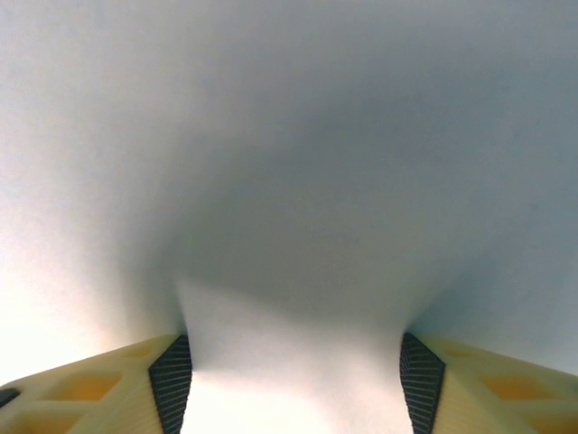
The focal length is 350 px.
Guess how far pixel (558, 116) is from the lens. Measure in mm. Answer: 70
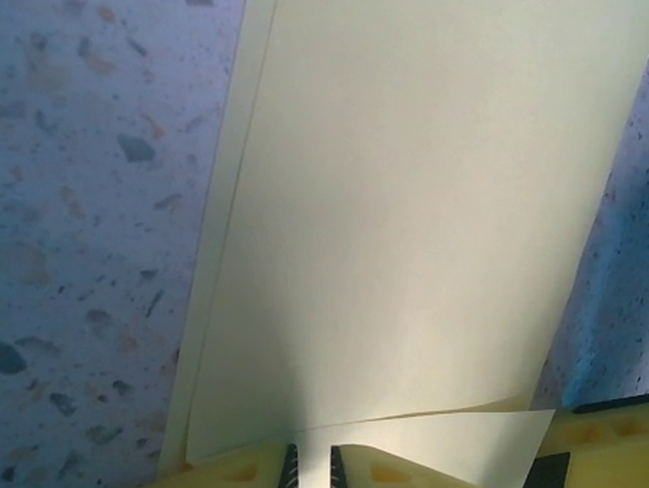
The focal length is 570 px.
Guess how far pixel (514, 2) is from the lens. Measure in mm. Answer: 98
